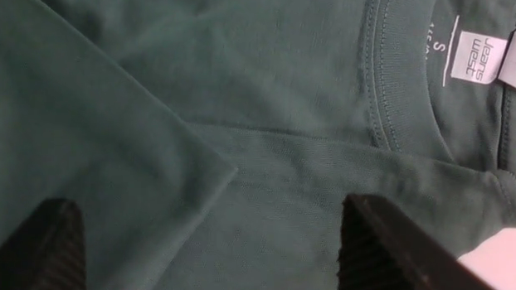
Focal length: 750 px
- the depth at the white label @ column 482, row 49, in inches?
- 12.4 inches
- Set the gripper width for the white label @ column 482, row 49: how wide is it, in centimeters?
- 2.0 centimeters
